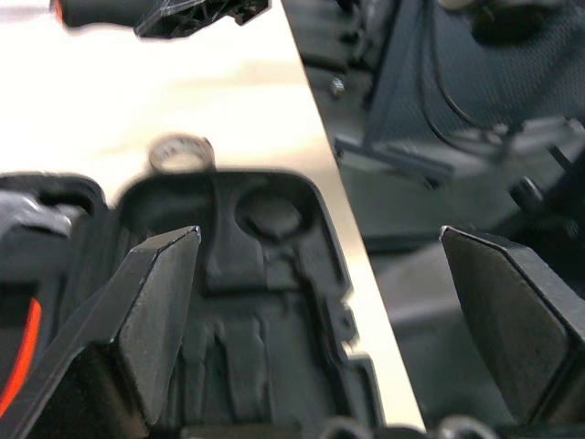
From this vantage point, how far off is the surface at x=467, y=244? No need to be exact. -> about 4 inches
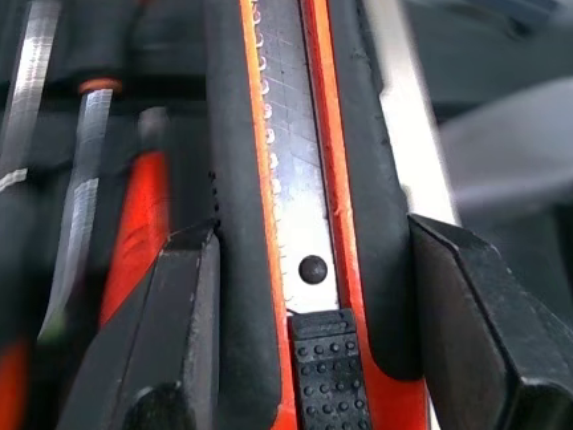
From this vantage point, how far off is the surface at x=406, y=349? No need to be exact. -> about 4 inches
